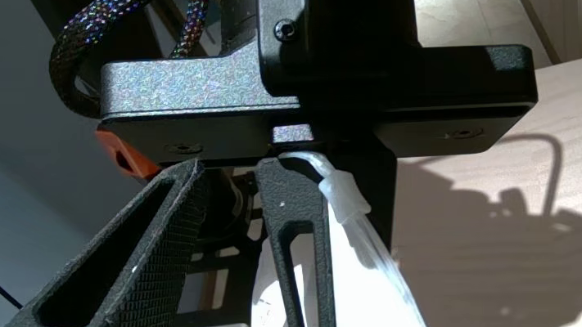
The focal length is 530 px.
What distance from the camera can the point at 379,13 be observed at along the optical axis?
0.148m

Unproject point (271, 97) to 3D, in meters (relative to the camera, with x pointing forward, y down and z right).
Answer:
(0.150, -0.018, -0.005)

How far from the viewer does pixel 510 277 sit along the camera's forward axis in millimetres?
316

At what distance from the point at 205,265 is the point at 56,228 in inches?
22.55

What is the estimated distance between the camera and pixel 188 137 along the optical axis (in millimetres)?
164

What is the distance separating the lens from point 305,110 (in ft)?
0.485

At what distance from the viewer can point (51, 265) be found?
3.665 ft

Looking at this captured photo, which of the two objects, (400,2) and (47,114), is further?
(47,114)

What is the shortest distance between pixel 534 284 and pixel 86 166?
0.955m

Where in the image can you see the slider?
(345, 199)

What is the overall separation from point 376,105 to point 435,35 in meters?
1.899

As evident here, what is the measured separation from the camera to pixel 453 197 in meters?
0.381

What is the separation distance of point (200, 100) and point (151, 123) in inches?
0.62

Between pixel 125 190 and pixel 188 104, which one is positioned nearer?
pixel 188 104

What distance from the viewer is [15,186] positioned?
1036 millimetres

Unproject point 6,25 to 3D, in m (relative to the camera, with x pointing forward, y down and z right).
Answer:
(0.952, -0.222, -0.455)

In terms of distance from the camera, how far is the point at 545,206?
0.340m

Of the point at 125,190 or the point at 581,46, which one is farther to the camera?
the point at 125,190
